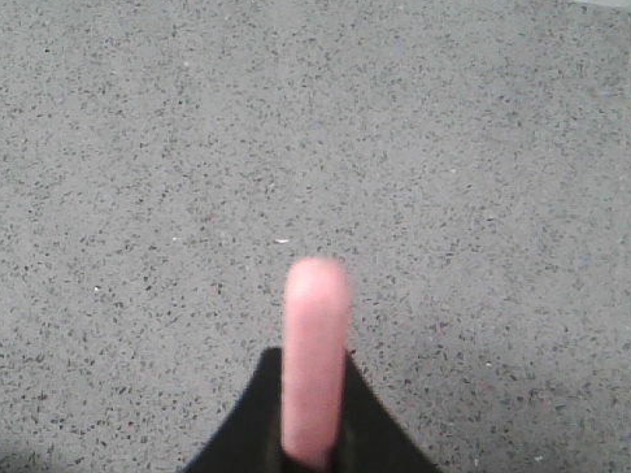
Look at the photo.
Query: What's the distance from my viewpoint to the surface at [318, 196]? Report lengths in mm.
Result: 322 millimetres
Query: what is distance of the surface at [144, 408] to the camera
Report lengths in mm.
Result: 274 millimetres
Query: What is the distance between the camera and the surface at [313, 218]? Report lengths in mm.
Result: 316 millimetres
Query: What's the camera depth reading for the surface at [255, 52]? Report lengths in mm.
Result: 370 millimetres
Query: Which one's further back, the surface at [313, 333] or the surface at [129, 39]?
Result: The surface at [129, 39]
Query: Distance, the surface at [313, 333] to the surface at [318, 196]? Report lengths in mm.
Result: 249 millimetres
